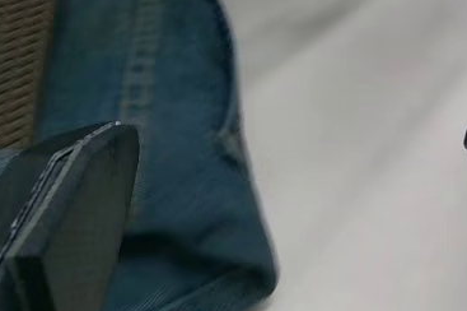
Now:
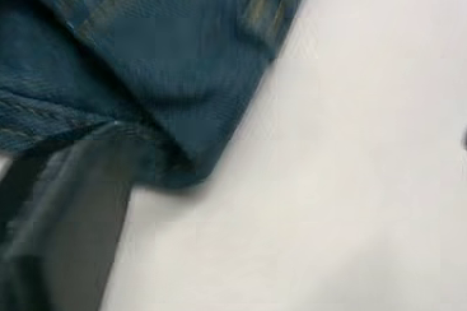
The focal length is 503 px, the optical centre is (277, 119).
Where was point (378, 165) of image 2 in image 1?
out of view
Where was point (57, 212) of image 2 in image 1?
on the gripper
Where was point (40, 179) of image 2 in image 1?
on the gripper
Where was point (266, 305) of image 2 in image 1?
out of view
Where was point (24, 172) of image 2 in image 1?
on the gripper
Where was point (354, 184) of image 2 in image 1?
out of view
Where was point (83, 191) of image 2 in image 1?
on the gripper
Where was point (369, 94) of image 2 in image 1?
out of view
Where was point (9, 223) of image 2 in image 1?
on the gripper
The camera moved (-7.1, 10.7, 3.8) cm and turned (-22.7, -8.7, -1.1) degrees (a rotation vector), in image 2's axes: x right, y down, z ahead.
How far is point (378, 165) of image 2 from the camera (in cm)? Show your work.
Same point in image 1: out of view, so can't triangulate
Estimated depth ≈ 15.3 cm
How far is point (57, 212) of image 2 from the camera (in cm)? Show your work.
Same point in image 1: it moves with the camera, so can't triangulate
Estimated depth ≈ 6.3 cm
